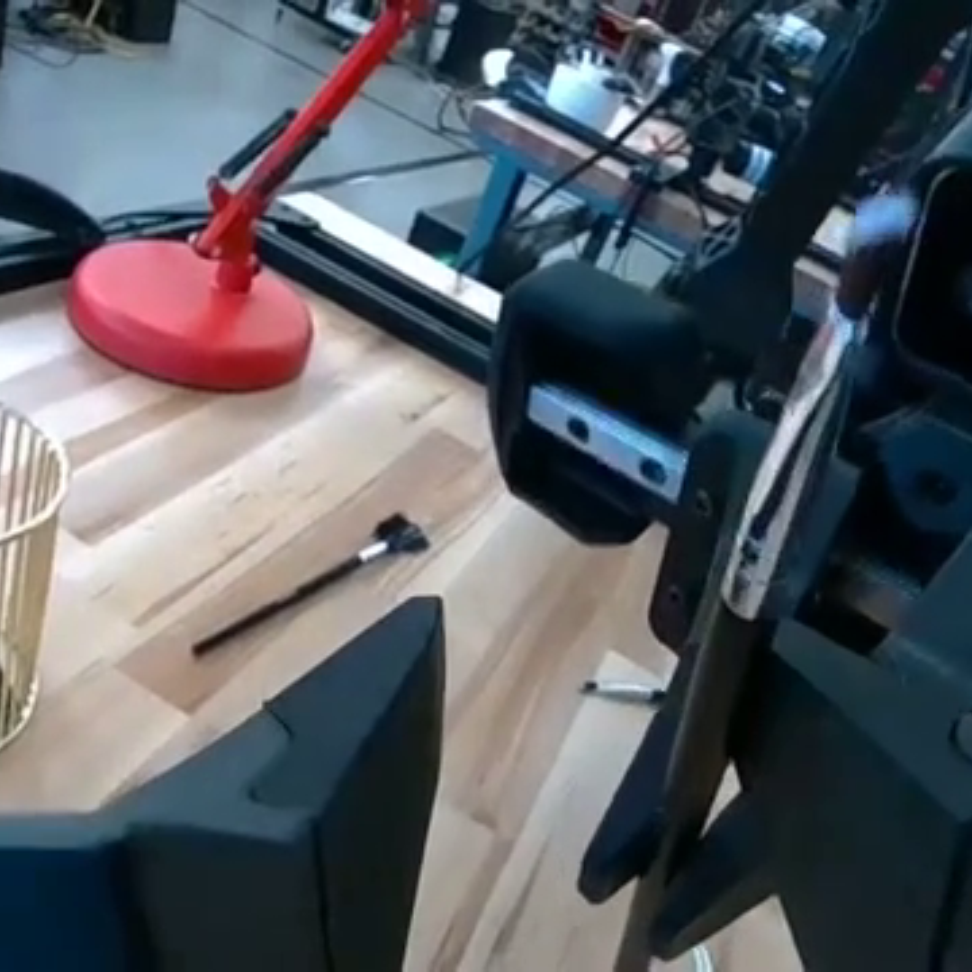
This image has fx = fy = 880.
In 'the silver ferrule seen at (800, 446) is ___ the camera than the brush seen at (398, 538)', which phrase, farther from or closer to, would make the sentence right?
closer to

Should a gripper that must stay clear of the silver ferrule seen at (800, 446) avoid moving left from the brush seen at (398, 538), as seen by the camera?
no

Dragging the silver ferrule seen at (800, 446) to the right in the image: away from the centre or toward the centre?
away from the centre

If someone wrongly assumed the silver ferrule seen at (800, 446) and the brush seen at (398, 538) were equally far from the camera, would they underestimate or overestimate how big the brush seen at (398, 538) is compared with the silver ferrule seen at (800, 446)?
underestimate

